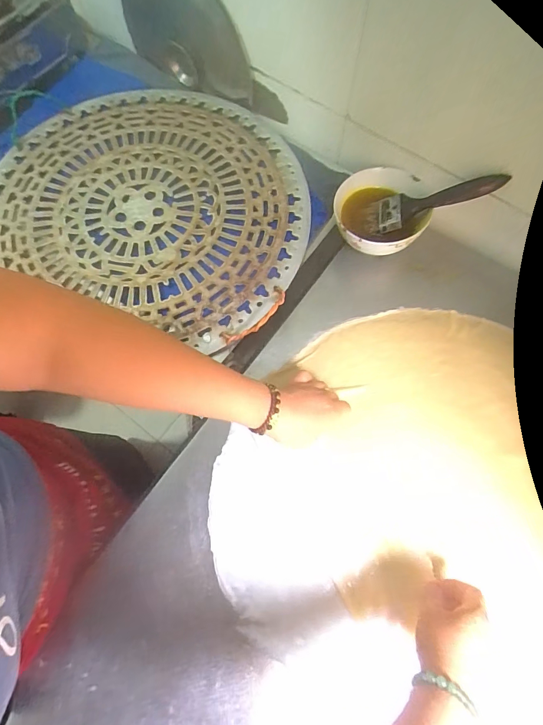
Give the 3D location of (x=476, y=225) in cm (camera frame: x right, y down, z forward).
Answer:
(29.8, -19.9, 55.2)

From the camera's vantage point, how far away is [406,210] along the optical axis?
0.546 metres

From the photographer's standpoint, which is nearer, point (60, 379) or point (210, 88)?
point (60, 379)

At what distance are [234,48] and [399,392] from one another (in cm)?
58.0

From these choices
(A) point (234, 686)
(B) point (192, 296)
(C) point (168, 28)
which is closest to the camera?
(A) point (234, 686)

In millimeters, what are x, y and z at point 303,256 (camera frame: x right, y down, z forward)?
(47, -160, 572)

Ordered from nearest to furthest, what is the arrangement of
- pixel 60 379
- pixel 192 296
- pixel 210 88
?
pixel 60 379 → pixel 192 296 → pixel 210 88

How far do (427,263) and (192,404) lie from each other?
42.7cm

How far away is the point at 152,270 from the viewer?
0.554m

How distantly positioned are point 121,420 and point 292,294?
0.975 metres

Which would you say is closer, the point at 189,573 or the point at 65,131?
the point at 189,573

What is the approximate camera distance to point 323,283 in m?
0.584

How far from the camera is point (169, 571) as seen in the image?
0.459m

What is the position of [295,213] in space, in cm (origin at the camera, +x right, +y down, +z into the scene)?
(3.8, -23.0, 58.7)

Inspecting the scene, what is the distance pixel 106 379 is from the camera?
1.013 ft

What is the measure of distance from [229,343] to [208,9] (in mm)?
482

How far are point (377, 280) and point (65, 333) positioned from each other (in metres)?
0.446

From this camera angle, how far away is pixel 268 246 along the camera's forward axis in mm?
568

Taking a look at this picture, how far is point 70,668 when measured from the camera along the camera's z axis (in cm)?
43.2

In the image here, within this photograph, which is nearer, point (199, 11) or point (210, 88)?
point (199, 11)

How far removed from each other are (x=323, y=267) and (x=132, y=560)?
0.478m

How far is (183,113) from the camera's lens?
0.653 meters

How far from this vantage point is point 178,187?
1.977 ft
